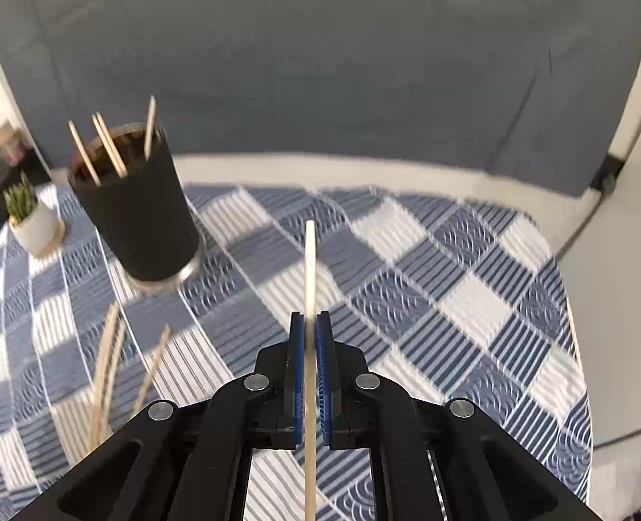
| depth of the surface at [498, 49] | 28.0 centimetres |
| true distance the surface at [335, 405] to the surface at [276, 419] | 1.5 centimetres |
| estimated 3D distance, the surface at [464, 132] to the surface at [498, 49] | 14.2 centimetres |
| measured depth of the surface at [335, 405] | 7.1 centimetres |
| the surface at [235, 152] depth estimate | 46.0 centimetres |
| the surface at [376, 222] to the surface at [419, 348] dist | 17.0 centimetres |
| the surface at [376, 222] depth from viewpoint | 39.0 centimetres |
| nearer the camera, the surface at [464, 132] or the surface at [276, 419] | the surface at [276, 419] |
